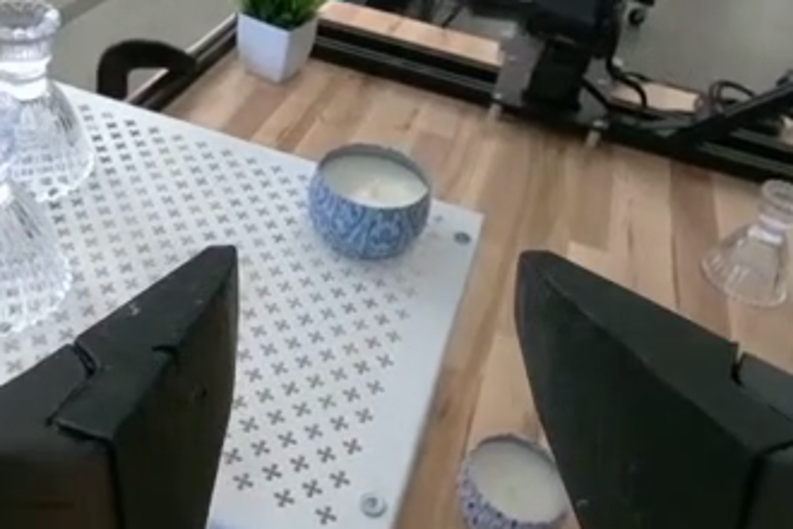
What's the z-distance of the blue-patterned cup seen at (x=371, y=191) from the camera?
Somewhere near 15.3 inches.
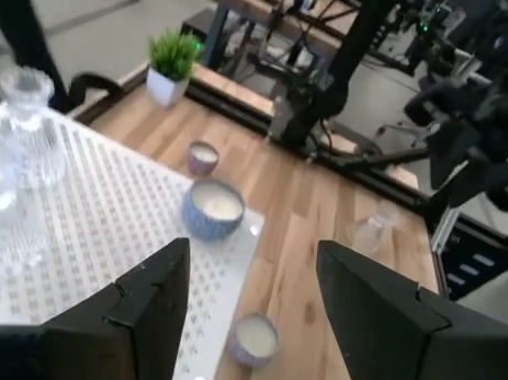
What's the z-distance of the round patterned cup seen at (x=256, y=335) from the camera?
Somewhere near 17.5 inches.
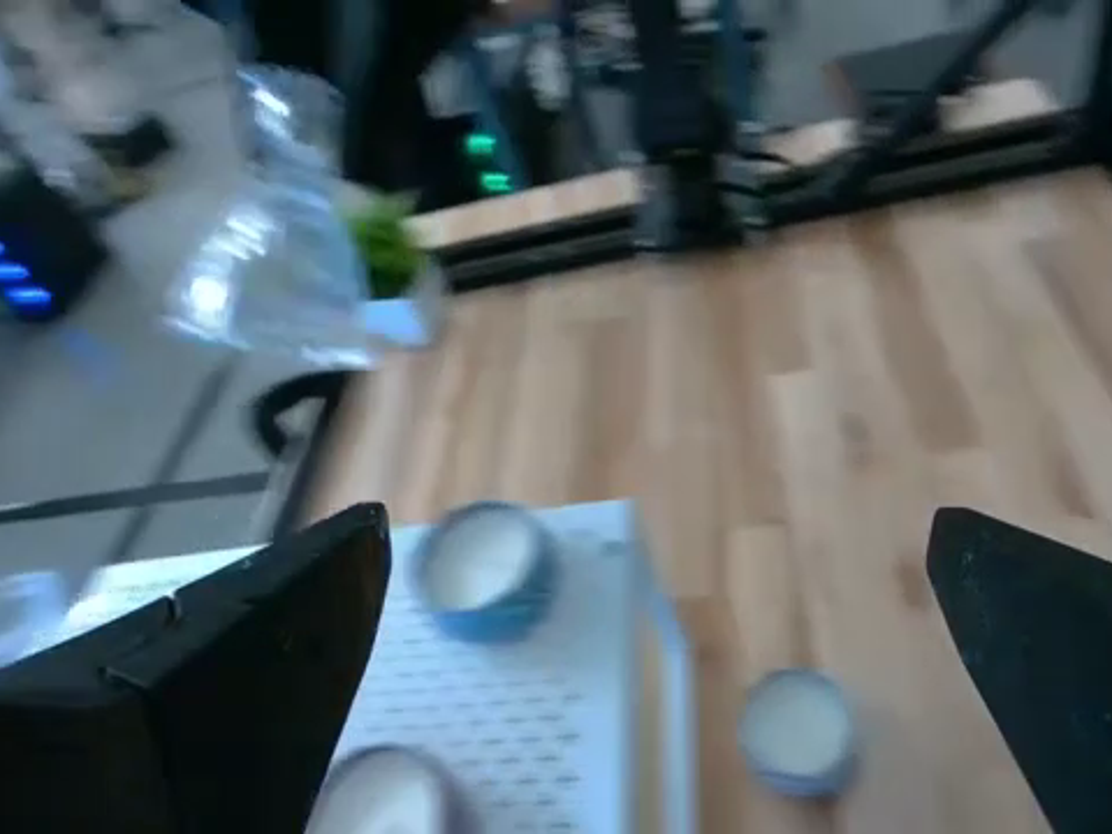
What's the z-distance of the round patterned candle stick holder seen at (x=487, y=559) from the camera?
Somewhere near 12.6 inches.
